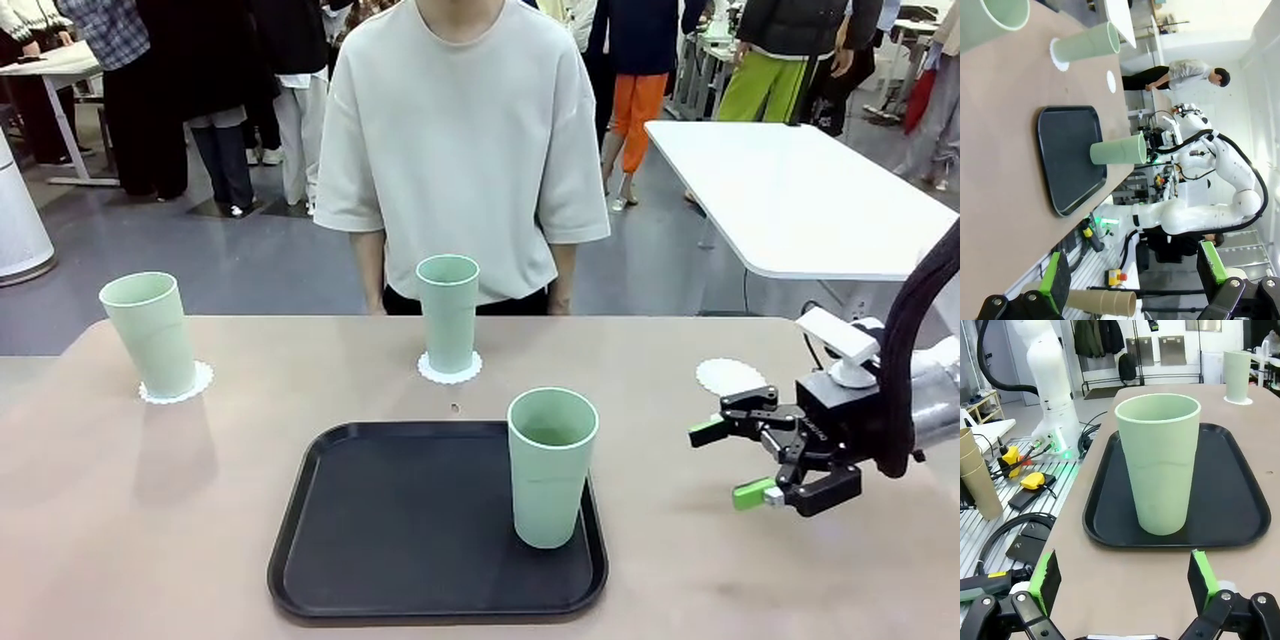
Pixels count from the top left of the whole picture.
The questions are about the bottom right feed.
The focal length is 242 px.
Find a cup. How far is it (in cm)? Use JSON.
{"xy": [1158, 463], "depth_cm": 23.0}
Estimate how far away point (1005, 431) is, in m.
0.978
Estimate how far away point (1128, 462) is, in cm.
25.5
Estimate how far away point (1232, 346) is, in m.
3.240
